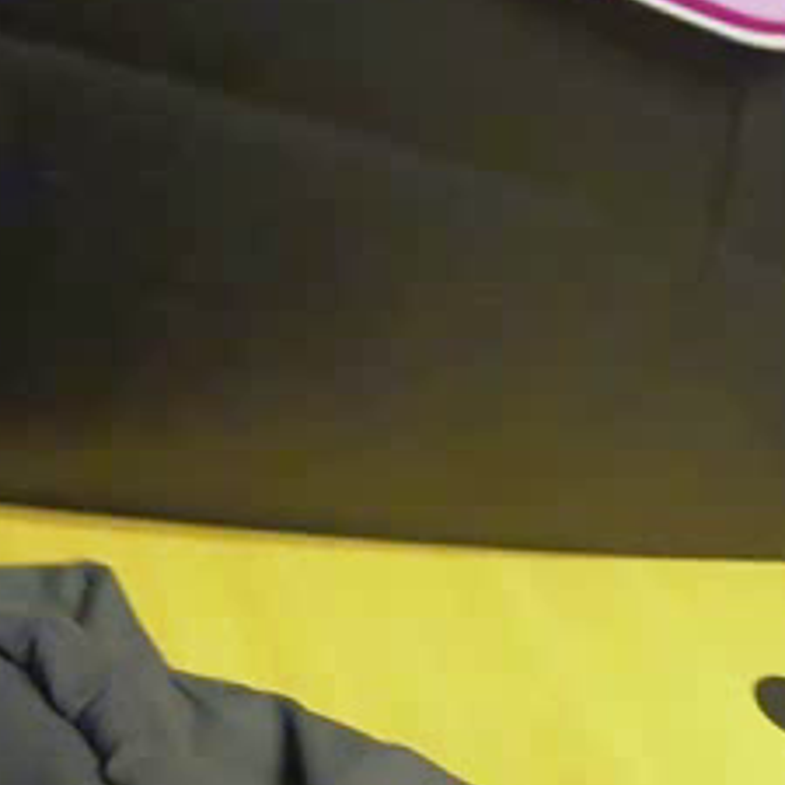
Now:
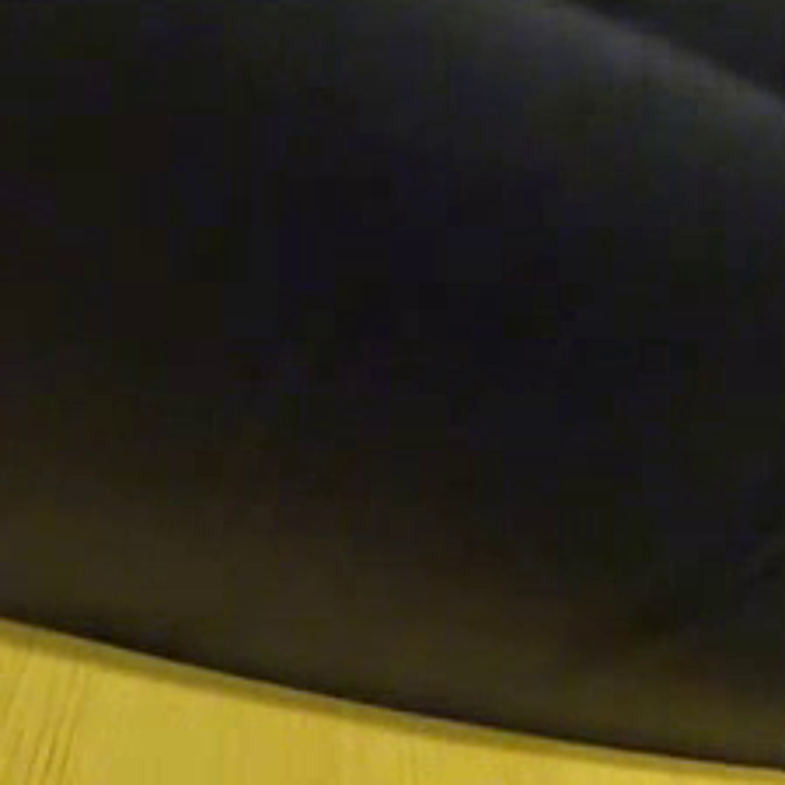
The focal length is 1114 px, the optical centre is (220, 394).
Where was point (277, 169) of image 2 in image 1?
out of view
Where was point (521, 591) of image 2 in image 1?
out of view
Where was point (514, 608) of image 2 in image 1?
out of view
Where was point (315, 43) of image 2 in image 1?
out of view
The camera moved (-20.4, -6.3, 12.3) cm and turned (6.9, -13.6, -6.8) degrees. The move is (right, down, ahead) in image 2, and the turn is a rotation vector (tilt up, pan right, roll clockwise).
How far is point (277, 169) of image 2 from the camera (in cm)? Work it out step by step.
Same point in image 1: out of view, so can't triangulate
Depth: about 19.5 cm
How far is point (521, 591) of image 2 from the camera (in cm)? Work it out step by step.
Same point in image 1: out of view, so can't triangulate
Depth: about 28.6 cm
